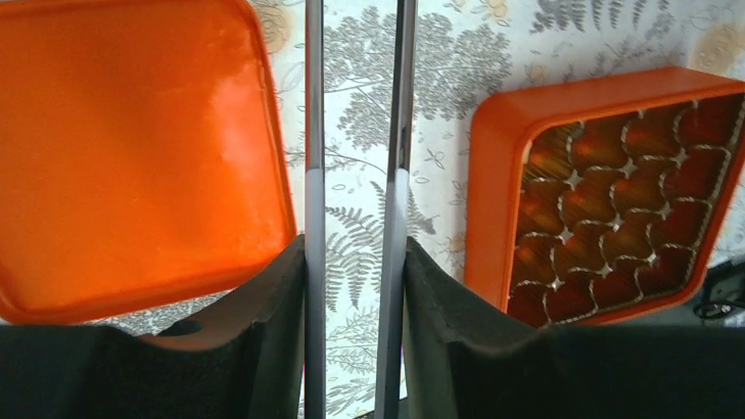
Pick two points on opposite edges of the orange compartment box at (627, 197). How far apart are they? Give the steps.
Real span ≈ 19.7 cm
Edge pixels: (469, 192), (729, 201)
Span in pixels = √((729 − 469)² + (201 − 192)²) = 260 px
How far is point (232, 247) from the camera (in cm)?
29.6
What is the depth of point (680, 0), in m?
0.304
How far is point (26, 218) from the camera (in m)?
0.252
